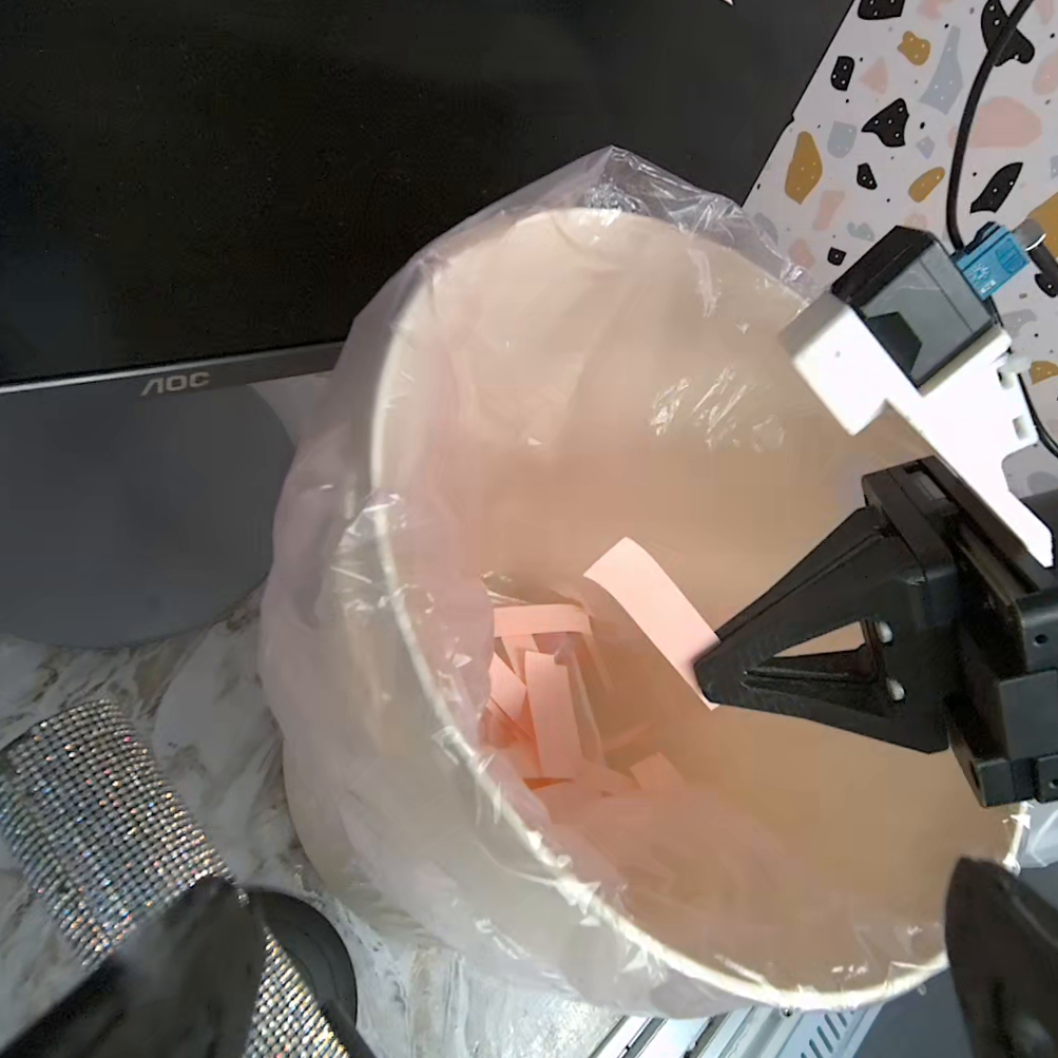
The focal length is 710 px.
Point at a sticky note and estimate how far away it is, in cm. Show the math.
Position in the image: (550, 695)
Edge pixels: (543, 654), (564, 778)
Apparent span = sqrt((564 - 543)^2 + (778 - 654)^2) = 126 px
Real span ≈ 6.7 cm
Depth = focal length * real span / apparent span = 710 * 6.7 / 126 = 37.8 cm
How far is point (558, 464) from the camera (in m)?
0.38
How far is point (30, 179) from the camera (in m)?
0.19
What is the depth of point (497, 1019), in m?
0.40
